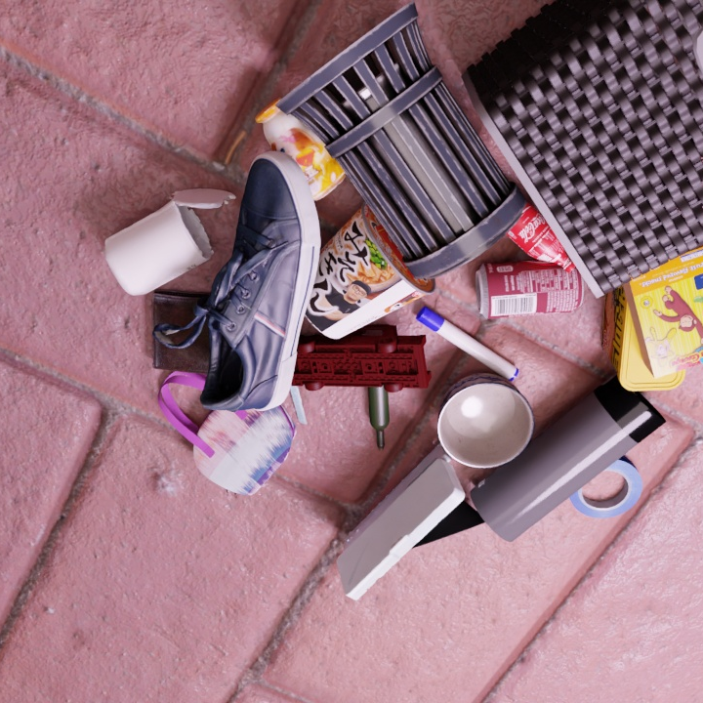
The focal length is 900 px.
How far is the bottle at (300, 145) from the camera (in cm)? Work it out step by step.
Edge pixels: (266, 108), (333, 190)
Actual size parallel to the image plane ≈ 11.3 cm
Size in pixels = √((333 - 266)² + (190 - 108)²) = 106 px
Distance = focal length × actual size / size in pixels = 900 × 11.3 / 106 = 95.9 cm
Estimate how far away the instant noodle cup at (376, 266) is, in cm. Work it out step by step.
Edge pixels: (312, 325), (397, 248)
Actual size parallel to the image plane ≈ 12.7 cm
Size in pixels = √((397 - 312)² + (325 - 248)²) = 115 px
Distance = focal length × actual size / size in pixels = 900 × 12.7 / 115 = 99.4 cm
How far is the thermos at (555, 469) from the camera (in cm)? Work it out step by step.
Edge pixels: (484, 522), (642, 395)
Actual size parallel to the image plane ≈ 24.9 cm
Size in pixels = √((642 - 484)² + (522 - 395)²) = 203 px
Distance = focal length × actual size / size in pixels = 900 × 24.9 / 203 = 110.4 cm
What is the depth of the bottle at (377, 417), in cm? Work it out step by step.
Edge pixels: (377, 386), (380, 449)
Actual size parallel to the image plane ≈ 7.7 cm
Size in pixels = √((380 - 377)² + (449 - 386)²) = 63 px
Distance = focal length × actual size / size in pixels = 900 × 7.7 / 63 = 110.0 cm
